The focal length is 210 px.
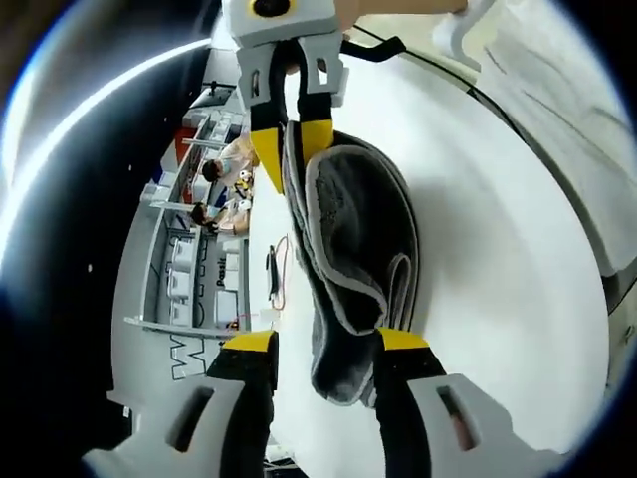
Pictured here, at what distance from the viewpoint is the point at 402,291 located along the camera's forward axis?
0.159 meters

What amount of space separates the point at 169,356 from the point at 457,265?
2.906 meters

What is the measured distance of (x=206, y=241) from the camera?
2.789 metres

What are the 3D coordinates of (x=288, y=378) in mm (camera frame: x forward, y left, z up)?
(466, 92, -371)

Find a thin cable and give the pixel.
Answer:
(284,286)

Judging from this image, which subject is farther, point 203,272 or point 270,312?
point 203,272

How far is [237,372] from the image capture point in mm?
64

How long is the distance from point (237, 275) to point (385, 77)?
8.226 feet

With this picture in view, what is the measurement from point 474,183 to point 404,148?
9.8cm

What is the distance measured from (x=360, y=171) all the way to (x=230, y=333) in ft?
7.481

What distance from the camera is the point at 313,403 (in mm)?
331

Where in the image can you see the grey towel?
[359,228]

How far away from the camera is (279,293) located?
0.565 meters

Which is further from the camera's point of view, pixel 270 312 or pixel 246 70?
pixel 270 312

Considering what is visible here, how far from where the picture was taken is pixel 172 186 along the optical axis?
232.8 centimetres

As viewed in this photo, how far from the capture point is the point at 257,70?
114 millimetres

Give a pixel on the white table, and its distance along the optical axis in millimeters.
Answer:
[499,298], 107 millimeters

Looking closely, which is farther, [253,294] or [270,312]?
[253,294]

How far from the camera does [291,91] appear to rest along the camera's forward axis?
2.769 ft

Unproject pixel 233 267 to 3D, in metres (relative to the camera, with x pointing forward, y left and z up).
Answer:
(2.443, 1.111, -0.351)
